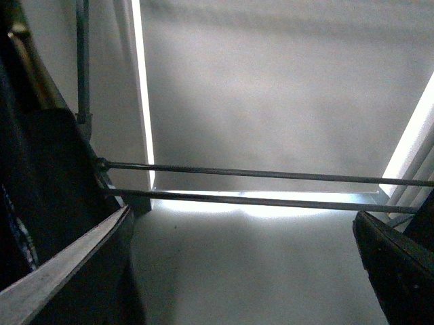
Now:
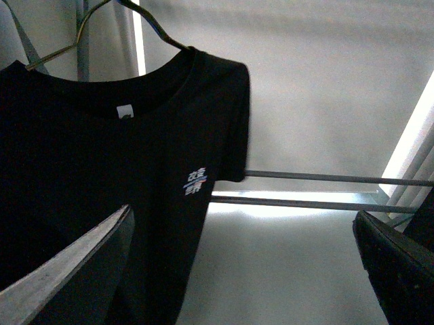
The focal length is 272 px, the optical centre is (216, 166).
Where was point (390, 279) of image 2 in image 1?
on the gripper
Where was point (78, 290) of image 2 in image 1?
on the gripper
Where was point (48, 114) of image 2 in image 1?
moved
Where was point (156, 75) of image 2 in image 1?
moved
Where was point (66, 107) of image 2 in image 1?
moved
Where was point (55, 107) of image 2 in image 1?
moved
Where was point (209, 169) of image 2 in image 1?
moved
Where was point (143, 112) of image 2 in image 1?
moved
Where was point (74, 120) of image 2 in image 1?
moved
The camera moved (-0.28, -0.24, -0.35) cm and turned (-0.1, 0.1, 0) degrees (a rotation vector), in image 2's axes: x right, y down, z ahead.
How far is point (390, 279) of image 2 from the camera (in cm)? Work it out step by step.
Match in image 1: it moves with the camera, so can't triangulate
Depth by eye: about 8.1 cm
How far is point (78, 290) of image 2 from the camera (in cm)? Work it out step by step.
Match in image 1: it moves with the camera, so can't triangulate
Depth by eye: about 6.8 cm
